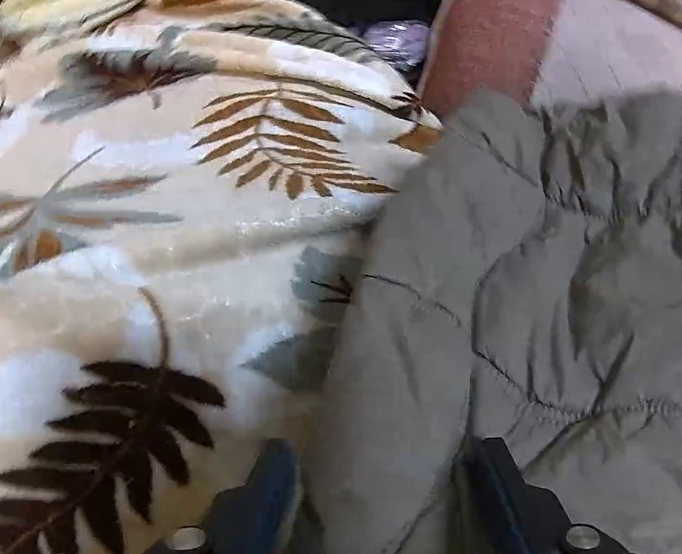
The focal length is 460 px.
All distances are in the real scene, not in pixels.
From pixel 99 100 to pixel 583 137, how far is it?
356 mm

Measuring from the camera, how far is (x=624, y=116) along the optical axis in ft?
0.60

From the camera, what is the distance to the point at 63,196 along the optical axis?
0.25m

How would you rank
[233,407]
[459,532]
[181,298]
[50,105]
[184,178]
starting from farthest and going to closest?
[50,105], [184,178], [181,298], [233,407], [459,532]

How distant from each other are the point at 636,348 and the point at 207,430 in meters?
0.16

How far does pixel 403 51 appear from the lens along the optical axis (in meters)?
0.44

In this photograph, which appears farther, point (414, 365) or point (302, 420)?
point (302, 420)

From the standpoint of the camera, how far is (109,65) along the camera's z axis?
34.8cm

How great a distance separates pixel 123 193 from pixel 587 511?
11.20 inches

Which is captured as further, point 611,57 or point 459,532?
point 611,57

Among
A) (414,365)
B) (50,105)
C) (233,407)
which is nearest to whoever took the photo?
(414,365)

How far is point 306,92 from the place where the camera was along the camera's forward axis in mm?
354

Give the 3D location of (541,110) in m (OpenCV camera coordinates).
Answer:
(0.107, -0.095, 0.223)

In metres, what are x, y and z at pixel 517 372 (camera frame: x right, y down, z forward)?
(0.052, 0.028, 0.126)

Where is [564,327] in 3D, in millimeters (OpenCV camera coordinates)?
(72, 15, 135)

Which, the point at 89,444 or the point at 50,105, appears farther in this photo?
the point at 50,105

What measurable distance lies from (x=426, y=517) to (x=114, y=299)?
0.16 metres

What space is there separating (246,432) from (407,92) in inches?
13.28

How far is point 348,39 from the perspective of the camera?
0.41 metres

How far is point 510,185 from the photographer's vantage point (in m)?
0.18

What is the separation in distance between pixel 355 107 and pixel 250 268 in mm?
197

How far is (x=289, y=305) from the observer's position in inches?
8.70

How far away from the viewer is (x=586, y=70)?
343 millimetres
